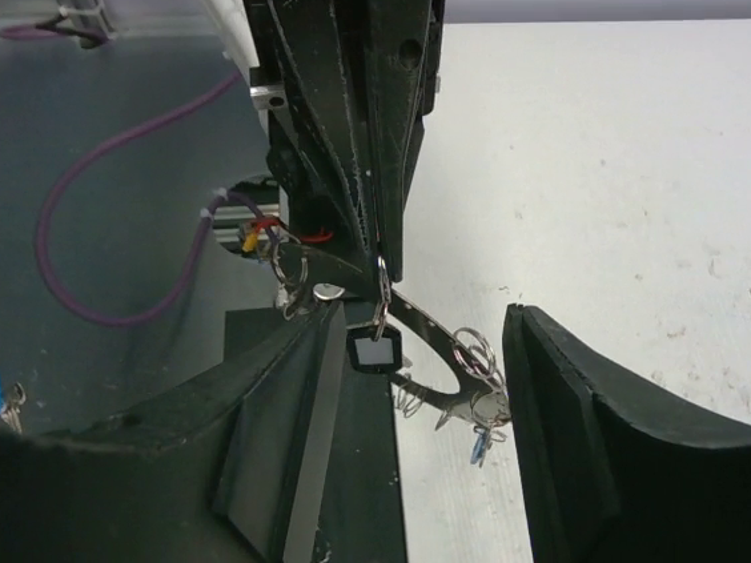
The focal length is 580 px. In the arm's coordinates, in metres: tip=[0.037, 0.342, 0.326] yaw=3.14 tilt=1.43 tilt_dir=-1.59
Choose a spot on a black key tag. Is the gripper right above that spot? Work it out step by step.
Black key tag: pixel (373, 356)
Spot straight below the gripper: (399, 502)
Error right in the image ≈ -0.014 m
Error up in the image ≈ 0.017 m
Image right, in the arm's axes = (cos(yaw), sin(yaw)) = (cos(3.14), sin(3.14)) = (-1.000, 0.002)
Image up, in the arm's axes = (-sin(yaw), cos(yaw)) = (-0.002, -1.000)
Move = error right · image right + error up · image up = -0.014 · (-1.000, 0.002) + 0.017 · (-0.002, -1.000) = (0.014, -0.017) m
Goal = tip + move = (0.037, 0.342) + (0.014, -0.017) = (0.051, 0.325) m
Length of the move = √(0.014² + (-0.017)²) = 0.022 m
Lined up (within 0.02 m)? 0.022 ≥ 0.02, so no
